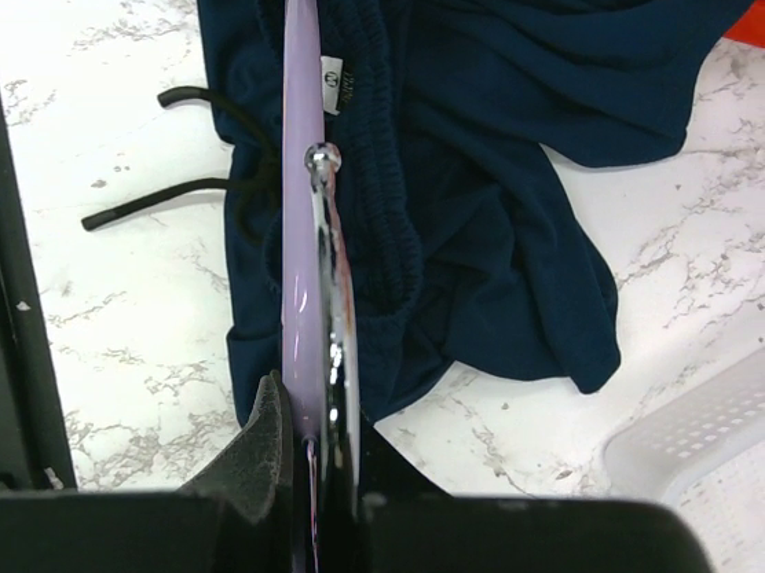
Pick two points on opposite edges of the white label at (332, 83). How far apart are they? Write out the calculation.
True span ≈ 3.0 cm
Edge pixels: (332, 58), (332, 114)
Span in pixels = 114 - 58 = 56 px
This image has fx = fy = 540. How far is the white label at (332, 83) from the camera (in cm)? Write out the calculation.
Distance from the camera = focal length · true span / span in pixels = 540 · 3.0 / 56 = 28.9 cm
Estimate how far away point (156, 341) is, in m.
0.353
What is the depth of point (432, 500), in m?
0.035
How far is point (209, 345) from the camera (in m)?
0.359
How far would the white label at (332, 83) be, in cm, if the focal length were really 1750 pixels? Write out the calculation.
Distance from the camera = focal length · true span / span in pixels = 1750 · 3.0 / 56 = 93.8 cm
